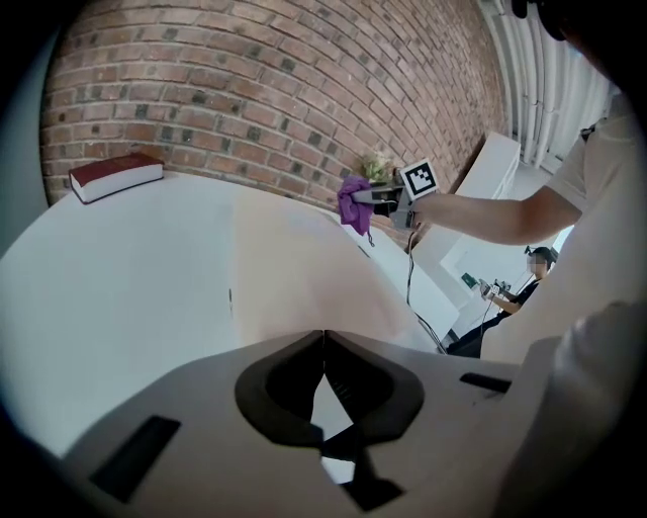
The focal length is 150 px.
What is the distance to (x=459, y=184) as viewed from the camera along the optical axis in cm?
103.1

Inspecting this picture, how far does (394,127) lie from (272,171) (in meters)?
0.564

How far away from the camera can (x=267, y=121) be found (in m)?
0.365

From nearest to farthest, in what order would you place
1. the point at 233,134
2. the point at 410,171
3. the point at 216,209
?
the point at 410,171 → the point at 216,209 → the point at 233,134

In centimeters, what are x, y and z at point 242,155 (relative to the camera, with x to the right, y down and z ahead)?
(-26.4, -32.5, 40.2)

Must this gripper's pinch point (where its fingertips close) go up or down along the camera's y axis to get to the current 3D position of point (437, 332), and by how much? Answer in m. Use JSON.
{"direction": "down", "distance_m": 0.145}

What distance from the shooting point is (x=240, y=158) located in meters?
0.406

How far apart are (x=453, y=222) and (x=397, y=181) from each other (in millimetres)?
146

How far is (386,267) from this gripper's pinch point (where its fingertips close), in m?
0.433

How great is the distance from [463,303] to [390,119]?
1.289 m

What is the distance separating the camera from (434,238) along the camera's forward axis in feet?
3.664

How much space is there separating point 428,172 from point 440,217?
3.77 inches

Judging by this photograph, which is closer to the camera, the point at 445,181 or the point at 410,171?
the point at 410,171

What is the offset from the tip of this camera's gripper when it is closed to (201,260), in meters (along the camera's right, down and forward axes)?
(-0.182, -0.048, 0.073)

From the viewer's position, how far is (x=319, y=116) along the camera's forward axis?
41.0 cm

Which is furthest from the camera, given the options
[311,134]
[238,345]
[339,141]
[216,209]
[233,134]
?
[339,141]

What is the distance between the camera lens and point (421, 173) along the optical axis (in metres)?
0.250

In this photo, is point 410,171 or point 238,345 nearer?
point 238,345

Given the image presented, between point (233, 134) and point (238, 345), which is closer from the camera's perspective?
point (238, 345)

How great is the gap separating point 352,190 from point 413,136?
0.642 meters

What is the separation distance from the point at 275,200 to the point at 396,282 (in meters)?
0.472

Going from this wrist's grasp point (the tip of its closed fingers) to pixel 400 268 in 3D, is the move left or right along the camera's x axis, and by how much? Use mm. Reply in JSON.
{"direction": "right", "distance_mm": 286}

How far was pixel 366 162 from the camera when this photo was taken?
22.54 inches

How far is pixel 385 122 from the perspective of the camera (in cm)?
49.5

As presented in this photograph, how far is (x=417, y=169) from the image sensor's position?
0.249m

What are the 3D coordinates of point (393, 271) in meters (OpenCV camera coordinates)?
(0.237, 0.051, 0.498)

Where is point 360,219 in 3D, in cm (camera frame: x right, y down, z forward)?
(8.8, -9.3, 36.4)
